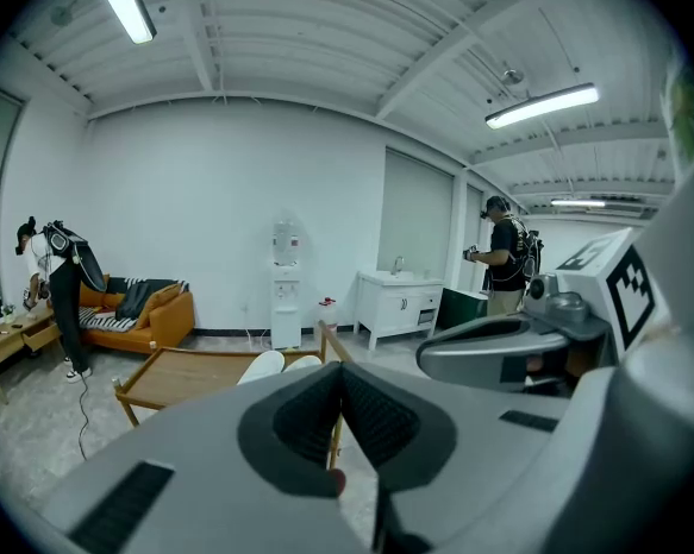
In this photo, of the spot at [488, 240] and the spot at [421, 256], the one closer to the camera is the spot at [421, 256].
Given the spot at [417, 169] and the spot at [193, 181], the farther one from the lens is the spot at [417, 169].
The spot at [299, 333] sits 1.75 m from the camera.
